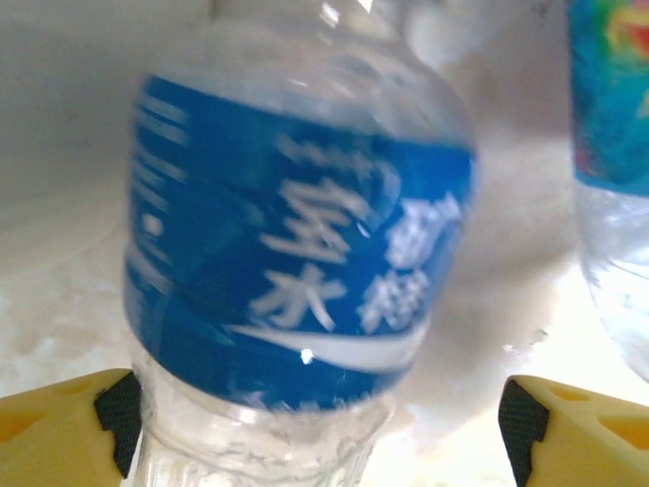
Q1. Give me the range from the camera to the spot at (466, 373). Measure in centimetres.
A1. 11.9cm

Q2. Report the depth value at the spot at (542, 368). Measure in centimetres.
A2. 11.2cm

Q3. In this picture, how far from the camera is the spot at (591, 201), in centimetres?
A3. 9.6cm

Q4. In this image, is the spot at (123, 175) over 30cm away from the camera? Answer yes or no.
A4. no

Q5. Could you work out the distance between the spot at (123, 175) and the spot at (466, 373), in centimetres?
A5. 12.8cm

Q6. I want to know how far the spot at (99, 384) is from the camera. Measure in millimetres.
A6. 82mm

